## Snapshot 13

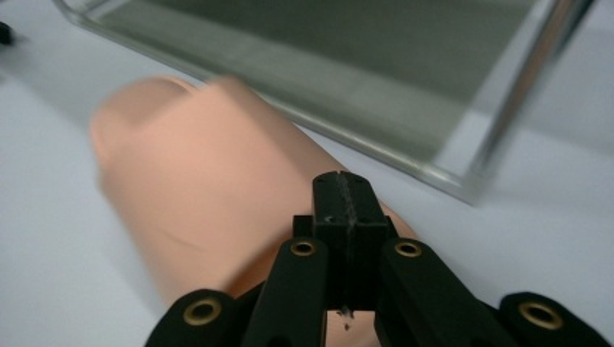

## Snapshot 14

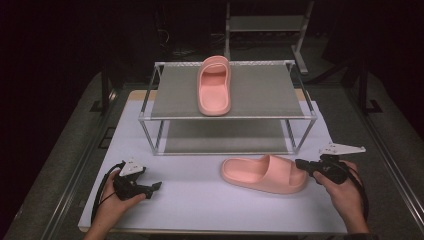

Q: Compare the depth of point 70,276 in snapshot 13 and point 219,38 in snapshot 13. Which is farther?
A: I think point 219,38 in snapshot 13.
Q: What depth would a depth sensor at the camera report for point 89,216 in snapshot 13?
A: About 214 mm.
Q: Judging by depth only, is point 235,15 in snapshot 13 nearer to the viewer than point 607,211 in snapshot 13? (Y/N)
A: N
